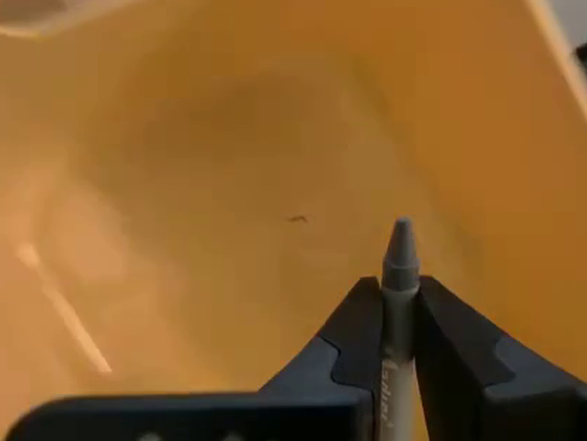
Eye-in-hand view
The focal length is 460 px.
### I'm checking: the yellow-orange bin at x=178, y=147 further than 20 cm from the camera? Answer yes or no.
No.

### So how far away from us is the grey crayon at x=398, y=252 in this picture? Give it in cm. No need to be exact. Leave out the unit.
9

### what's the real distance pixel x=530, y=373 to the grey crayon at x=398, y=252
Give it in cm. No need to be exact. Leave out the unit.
4

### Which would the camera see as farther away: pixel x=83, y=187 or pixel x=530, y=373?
pixel x=83, y=187

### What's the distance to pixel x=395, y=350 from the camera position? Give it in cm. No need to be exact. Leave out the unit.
10

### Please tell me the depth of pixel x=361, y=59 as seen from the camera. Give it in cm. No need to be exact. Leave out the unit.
16

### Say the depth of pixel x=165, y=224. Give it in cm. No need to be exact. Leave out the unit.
16

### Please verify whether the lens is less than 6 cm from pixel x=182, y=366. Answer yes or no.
No.

